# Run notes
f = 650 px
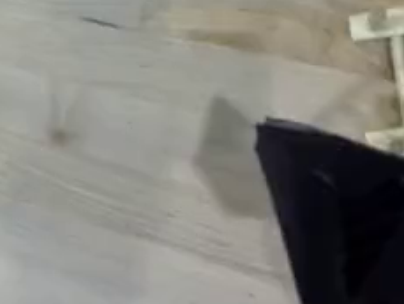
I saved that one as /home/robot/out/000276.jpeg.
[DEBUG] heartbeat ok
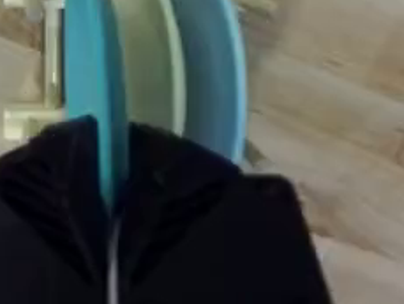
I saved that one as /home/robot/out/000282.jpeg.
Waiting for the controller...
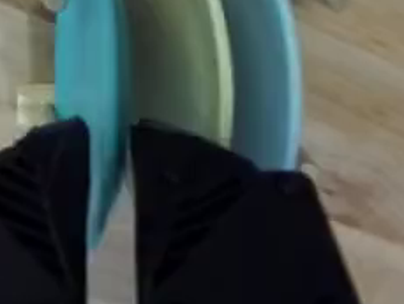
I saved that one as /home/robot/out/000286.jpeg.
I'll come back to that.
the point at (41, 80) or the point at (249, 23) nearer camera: The point at (249, 23)
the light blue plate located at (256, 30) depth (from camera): 215 millimetres
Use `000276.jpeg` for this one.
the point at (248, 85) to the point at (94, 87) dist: 105 millimetres
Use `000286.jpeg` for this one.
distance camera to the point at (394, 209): 378 millimetres
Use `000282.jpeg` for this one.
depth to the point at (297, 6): 348 millimetres
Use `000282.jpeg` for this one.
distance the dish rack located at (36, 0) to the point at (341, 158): 198 millimetres
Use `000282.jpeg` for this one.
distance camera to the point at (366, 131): 387 millimetres
